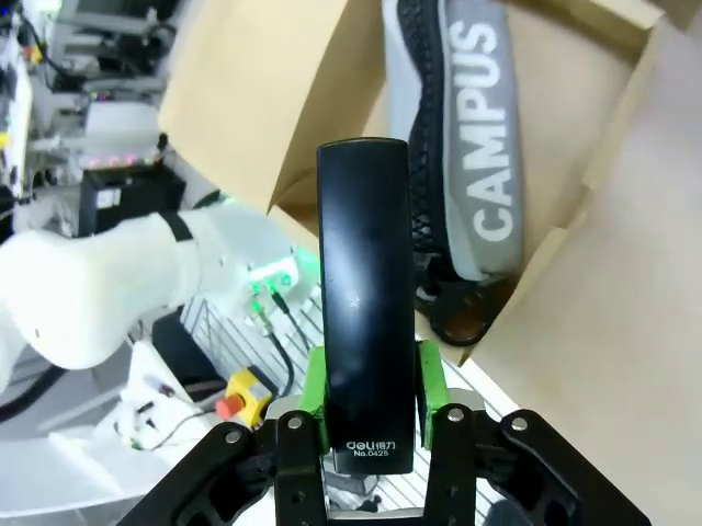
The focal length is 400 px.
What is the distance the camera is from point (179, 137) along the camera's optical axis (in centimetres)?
34.1

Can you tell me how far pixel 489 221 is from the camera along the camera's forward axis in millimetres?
251

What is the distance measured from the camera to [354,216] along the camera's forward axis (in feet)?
0.377

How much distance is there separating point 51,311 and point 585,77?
1.563ft

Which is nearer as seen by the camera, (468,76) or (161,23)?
(468,76)

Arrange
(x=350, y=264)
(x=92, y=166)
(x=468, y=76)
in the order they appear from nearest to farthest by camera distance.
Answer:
(x=350, y=264)
(x=468, y=76)
(x=92, y=166)

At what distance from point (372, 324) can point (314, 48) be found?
0.698ft

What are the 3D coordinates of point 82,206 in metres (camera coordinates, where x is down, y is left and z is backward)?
(-0.306, 1.286, -1.599)

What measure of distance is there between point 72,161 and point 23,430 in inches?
65.49

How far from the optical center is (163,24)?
146.2 centimetres

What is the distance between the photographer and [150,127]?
178.9 centimetres

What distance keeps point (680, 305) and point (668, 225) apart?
2.35 inches

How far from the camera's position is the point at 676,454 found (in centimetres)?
23.2

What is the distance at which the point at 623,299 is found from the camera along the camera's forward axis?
247 millimetres

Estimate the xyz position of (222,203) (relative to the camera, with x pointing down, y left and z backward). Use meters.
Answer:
(-0.093, 0.179, -0.529)

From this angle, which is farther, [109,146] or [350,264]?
[109,146]

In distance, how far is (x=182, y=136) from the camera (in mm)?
338
